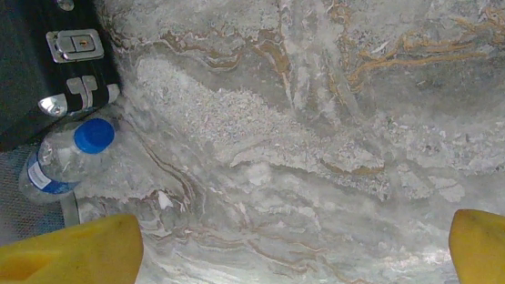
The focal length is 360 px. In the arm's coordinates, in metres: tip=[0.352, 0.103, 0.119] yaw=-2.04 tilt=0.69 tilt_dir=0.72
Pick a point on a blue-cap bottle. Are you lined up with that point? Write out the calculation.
Blue-cap bottle: pixel (59, 159)
Going straight down, the gripper lands at: (421, 131)
Offset right in the picture ≈ -0.314 m
Offset up in the picture ≈ -0.067 m
Picture right, in the arm's axes = (cos(yaw), sin(yaw)) = (cos(-2.04), sin(-2.04)) = (-0.452, -0.892)
Picture up, in the arm's axes = (-sin(yaw), cos(yaw)) = (0.892, -0.452)
Move = offset right · picture right + offset up · picture up = -0.314 · (-0.452, -0.892) + (-0.067) · (0.892, -0.452) = (0.082, 0.310) m
New position = tip + move = (0.352, 0.103) + (0.082, 0.310) = (0.434, 0.413) m
Length of the move = √(0.082² + 0.310²) = 0.321 m
Lined up (within 0.02 m)? 0.321 ≥ 0.02, so no
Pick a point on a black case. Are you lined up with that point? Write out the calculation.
Black case: pixel (27, 13)
Going straight down, the gripper lands at: (421, 131)
Offset right in the picture ≈ -0.292 m
Offset up in the picture ≈ 0.066 m
Picture right, in the arm's axes = (cos(yaw), sin(yaw)) = (cos(-2.04), sin(-2.04)) = (-0.452, -0.892)
Picture up, in the arm's axes = (-sin(yaw), cos(yaw)) = (0.892, -0.452)
Move = offset right · picture right + offset up · picture up = -0.292 · (-0.452, -0.892) + 0.066 · (0.892, -0.452) = (0.191, 0.231) m
New position = tip + move = (0.352, 0.103) + (0.191, 0.231) = (0.543, 0.334) m
Length of the move = √(0.191² + 0.231²) = 0.300 m
Lined up (within 0.02 m)? 0.300 ≥ 0.02, so no
